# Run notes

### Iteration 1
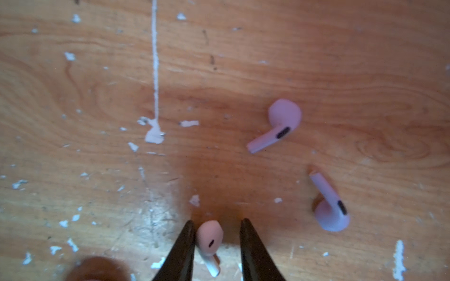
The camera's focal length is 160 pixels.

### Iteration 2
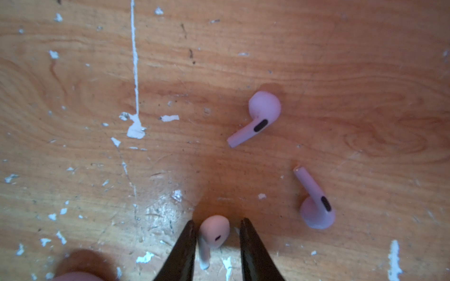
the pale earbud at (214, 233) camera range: 9.0 cm
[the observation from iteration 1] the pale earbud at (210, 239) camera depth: 9.0 cm
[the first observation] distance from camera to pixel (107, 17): 8.0 cm
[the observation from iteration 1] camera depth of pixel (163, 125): 8.9 cm
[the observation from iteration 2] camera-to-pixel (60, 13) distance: 8.1 cm
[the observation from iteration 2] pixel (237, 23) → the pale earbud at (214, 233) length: 10.8 cm
